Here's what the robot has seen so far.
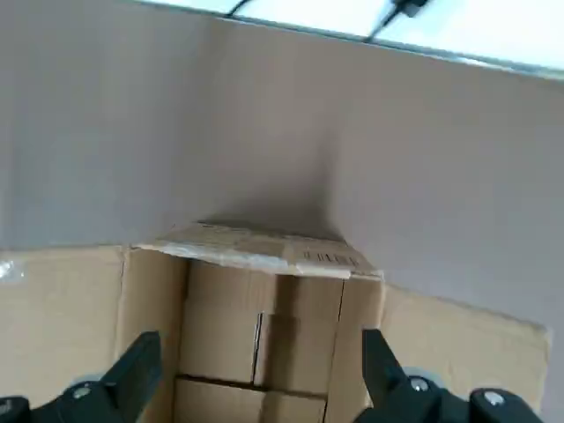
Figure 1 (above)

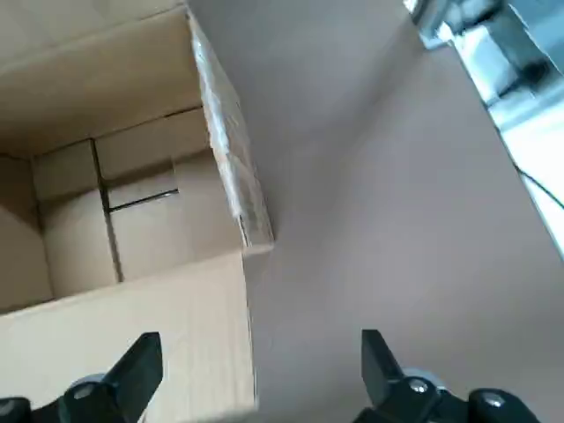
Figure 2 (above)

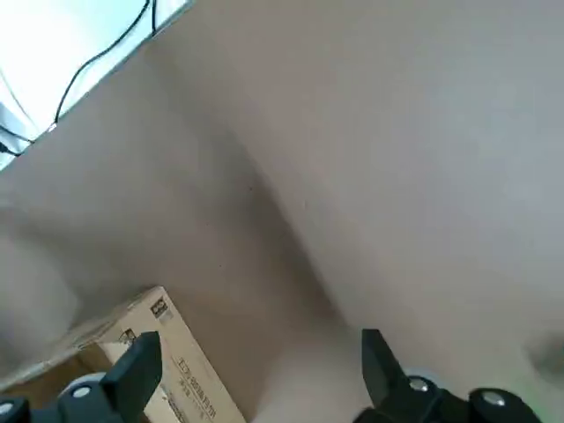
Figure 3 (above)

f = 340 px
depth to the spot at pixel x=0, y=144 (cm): 62.7
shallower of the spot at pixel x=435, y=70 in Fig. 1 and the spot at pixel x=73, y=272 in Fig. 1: spot at pixel x=73, y=272 in Fig. 1
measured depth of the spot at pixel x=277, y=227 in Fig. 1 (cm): 49.1
